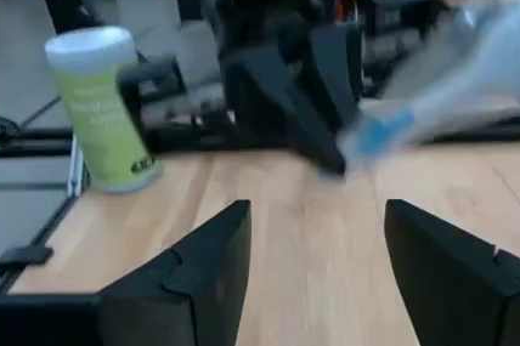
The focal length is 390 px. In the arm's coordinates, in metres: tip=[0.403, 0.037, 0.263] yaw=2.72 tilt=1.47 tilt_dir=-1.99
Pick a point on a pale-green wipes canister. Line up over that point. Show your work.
Pale-green wipes canister: at (90, 52)
Spot straight below the gripper: below the image
Error right in the image ≈ -0.238 m
Error up in the image ≈ 0.371 m
Image right, in the arm's axes = (cos(yaw), sin(yaw)) = (cos(2.72), sin(2.72)) = (-0.912, 0.409)
Image up, in the arm's axes = (-sin(yaw), cos(yaw)) = (-0.409, -0.912)
Move = error right * image right + error up * image up = -0.238 * (-0.912, 0.409) + 0.371 * (-0.409, -0.912) = (0.065, -0.436) m
Goal = tip + move = (0.403, 0.037) + (0.065, -0.436) = (0.468, -0.399) m
Distance to move = sqrt(0.065^2 + (-0.436)^2) = 0.441 m
Lined up already (within 0.02 m)? 0.441 >= 0.02, so no
